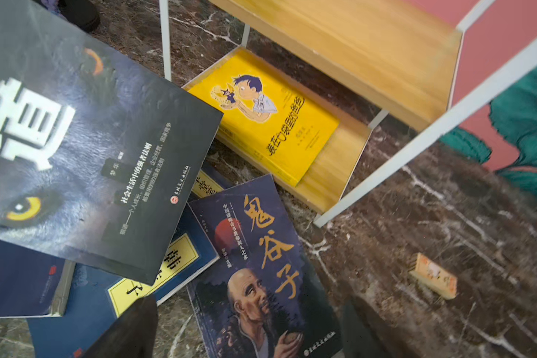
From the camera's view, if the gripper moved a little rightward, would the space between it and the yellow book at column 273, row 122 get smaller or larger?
smaller
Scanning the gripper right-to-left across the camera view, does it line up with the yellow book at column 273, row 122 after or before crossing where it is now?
before
